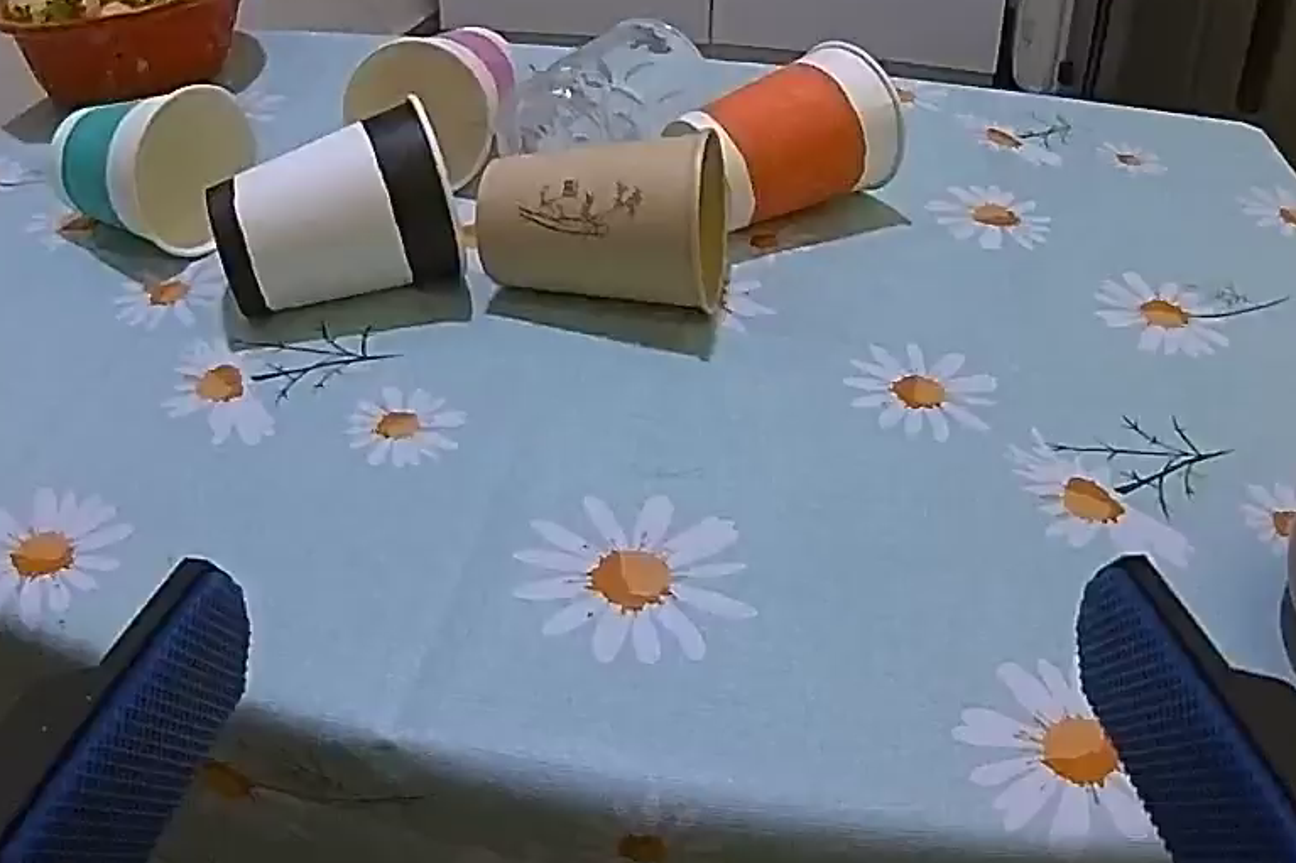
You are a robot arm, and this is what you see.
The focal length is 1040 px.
Depth of the black-banded white paper cup at pixel <343, 213> from the viewer, in cm? Use a full sentence.

Looking through the camera, the black-banded white paper cup at pixel <343, 213> is about 37.6 cm away.

Judging by the image, how wide do you think the black-banded white paper cup at pixel <343, 213> is, in cm? Use a full sentence.

Measured across, the black-banded white paper cup at pixel <343, 213> comes to 6.0 cm.

How far from the camera would you say the brown cup at pixel <626, 222> is, in cm? Use a full sentence.

Relative to the camera, the brown cup at pixel <626, 222> sits at a depth of 37.3 cm.

